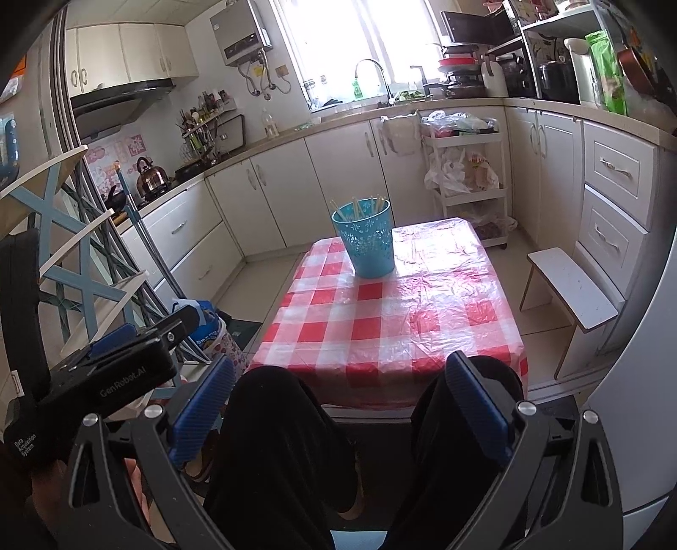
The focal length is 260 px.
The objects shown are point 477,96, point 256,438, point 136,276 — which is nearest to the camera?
point 256,438

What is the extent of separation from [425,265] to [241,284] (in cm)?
140.5

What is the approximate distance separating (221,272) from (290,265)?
48.1 cm

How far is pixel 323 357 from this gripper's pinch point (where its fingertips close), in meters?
0.351

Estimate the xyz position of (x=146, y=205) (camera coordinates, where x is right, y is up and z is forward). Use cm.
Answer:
(-103.4, 41.6, 105.6)

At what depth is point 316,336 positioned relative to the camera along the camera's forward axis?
513 mm

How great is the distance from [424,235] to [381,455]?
65.9 centimetres

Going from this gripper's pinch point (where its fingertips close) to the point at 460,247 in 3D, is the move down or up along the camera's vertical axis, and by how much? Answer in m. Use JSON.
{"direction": "up", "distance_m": 0.129}

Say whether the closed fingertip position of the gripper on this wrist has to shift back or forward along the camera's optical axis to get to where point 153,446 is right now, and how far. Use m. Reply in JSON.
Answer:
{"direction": "back", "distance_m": 0.077}

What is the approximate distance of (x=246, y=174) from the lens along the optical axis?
1466 mm

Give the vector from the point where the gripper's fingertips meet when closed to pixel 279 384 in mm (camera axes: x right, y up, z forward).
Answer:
(-87, -106, 212)

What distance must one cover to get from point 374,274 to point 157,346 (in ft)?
1.802

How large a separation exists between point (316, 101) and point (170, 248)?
1470mm

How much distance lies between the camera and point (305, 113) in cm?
163.1

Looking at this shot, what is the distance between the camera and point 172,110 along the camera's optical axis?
1534mm

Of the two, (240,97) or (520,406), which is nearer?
(520,406)

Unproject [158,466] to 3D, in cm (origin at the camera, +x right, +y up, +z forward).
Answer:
(-5.2, -5.2, 4.6)

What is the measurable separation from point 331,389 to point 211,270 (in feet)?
4.587

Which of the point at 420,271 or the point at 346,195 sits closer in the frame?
the point at 420,271

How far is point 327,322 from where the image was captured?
54.2 centimetres

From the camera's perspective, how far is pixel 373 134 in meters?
1.211

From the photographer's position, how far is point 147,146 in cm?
144.6

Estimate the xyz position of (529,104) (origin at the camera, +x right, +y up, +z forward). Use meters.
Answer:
(0.810, 0.769, 0.686)

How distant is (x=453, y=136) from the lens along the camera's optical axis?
0.906 m

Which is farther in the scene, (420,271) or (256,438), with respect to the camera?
(420,271)

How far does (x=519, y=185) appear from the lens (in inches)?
42.28

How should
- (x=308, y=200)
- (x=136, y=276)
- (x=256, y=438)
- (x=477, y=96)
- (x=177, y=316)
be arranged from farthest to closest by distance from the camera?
(x=308, y=200) → (x=477, y=96) → (x=136, y=276) → (x=256, y=438) → (x=177, y=316)
